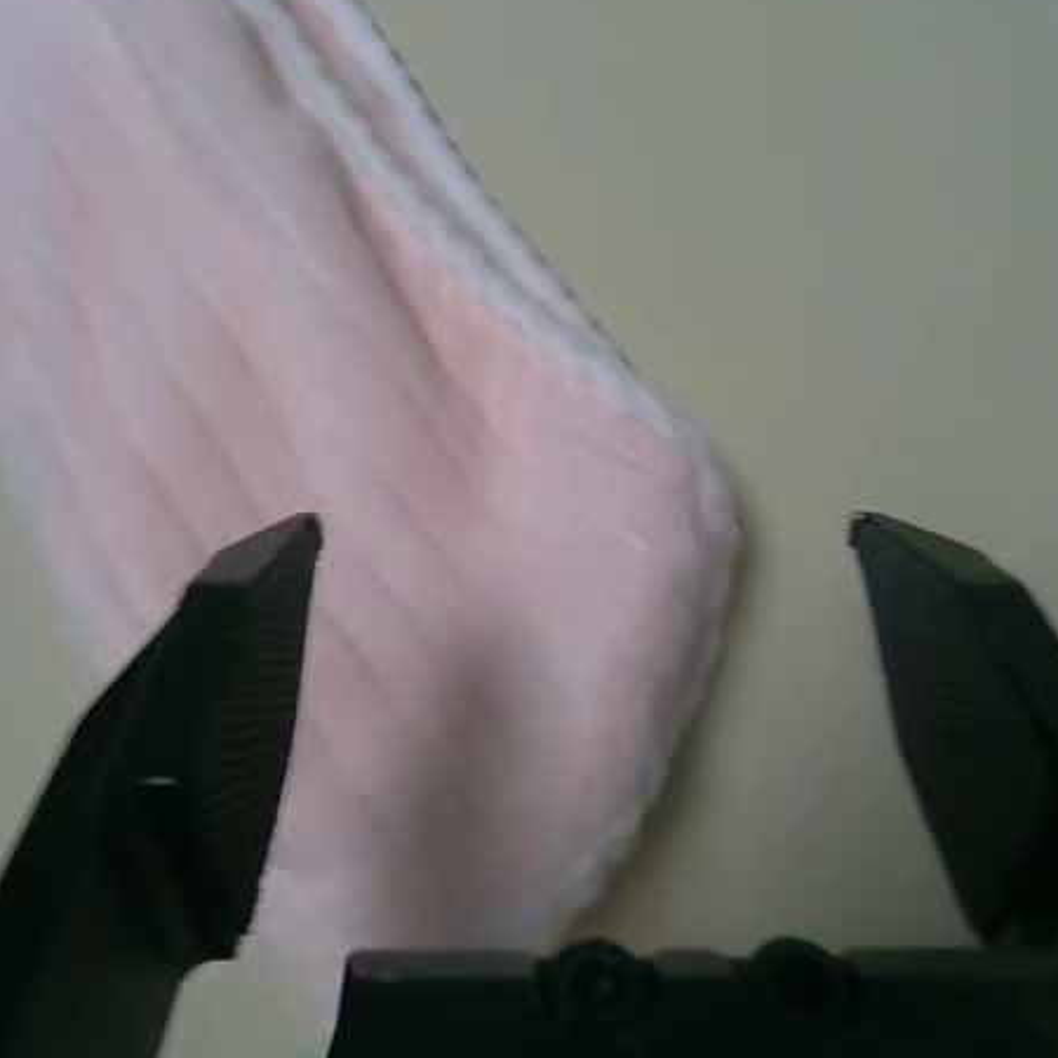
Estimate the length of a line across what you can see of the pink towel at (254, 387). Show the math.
Real size ≈ 14.6 cm
Opposite edges: (21, 509), (526, 246)
Size in pixels = √((526 - 21)² + (509 - 246)²) = 569 px
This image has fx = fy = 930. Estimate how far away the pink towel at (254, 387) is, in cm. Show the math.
Depth = focal length × real size / size in pixels = 930 × 14.6 / 569 = 23.9 cm
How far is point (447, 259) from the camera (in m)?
0.233
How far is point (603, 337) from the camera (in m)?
0.230
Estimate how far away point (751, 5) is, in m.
0.238
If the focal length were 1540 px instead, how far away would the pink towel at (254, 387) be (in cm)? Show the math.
Depth = focal length × real size / size in pixels = 1540 × 14.6 / 569 = 39.5 cm
